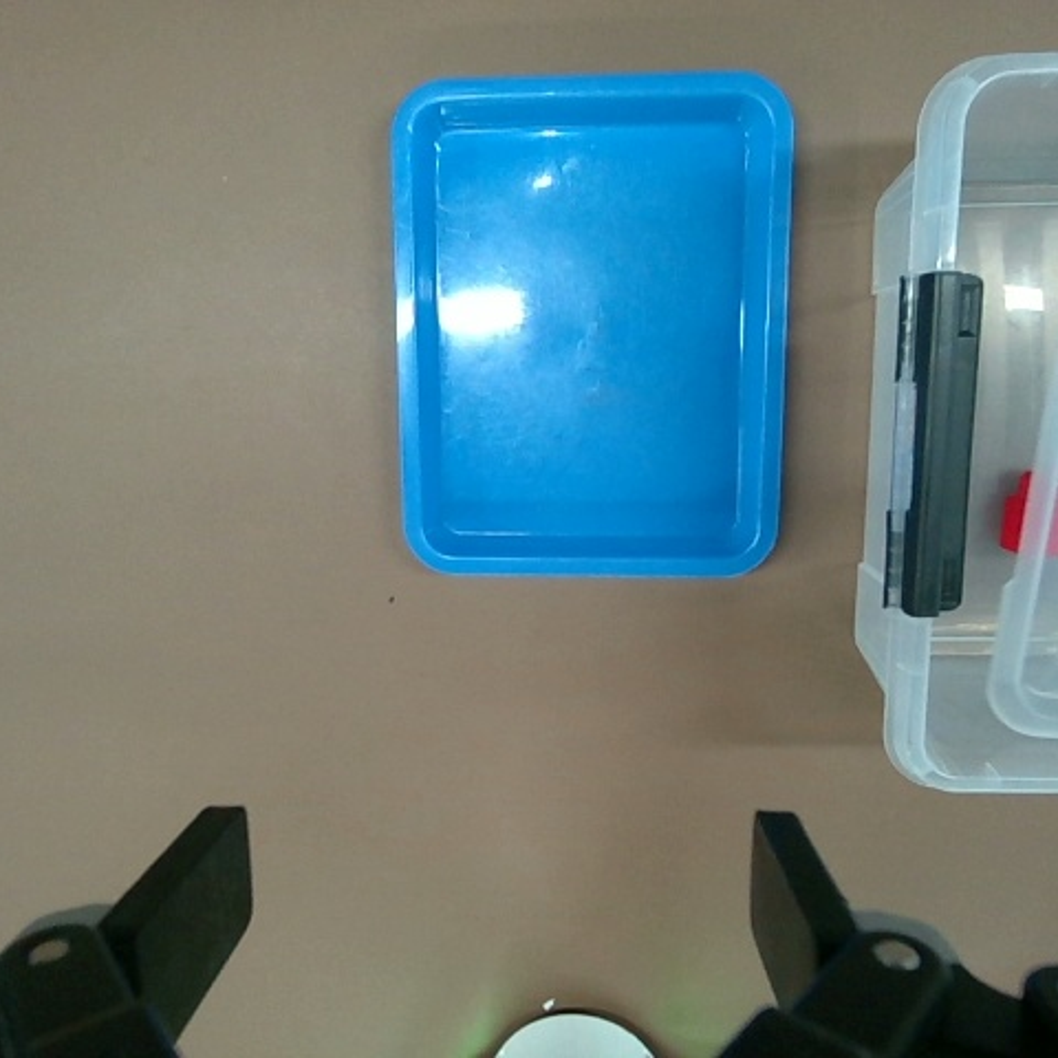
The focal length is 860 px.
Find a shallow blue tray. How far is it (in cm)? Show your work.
Position in the image: (594, 225)
Opposite edges: (592, 78), (592, 574)
Apparent size = 574 - 78 = 496 px
Actual size ≈ 33.0 cm
Depth = focal length × actual size / apparent size = 860 × 33.0 / 496 = 57.2 cm
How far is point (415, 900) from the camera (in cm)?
69.3
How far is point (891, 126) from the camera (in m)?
0.572
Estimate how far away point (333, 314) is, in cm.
61.4
